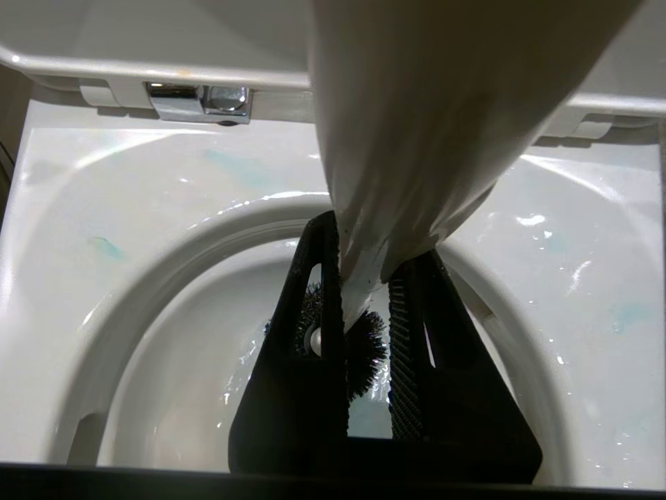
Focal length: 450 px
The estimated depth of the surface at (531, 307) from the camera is 26.5 cm.
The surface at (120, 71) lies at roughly 24.6 cm from the camera.
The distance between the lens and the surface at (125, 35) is 22.5 cm.
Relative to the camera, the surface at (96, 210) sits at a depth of 26.6 cm.
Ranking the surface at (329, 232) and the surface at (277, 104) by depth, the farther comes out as the surface at (277, 104).
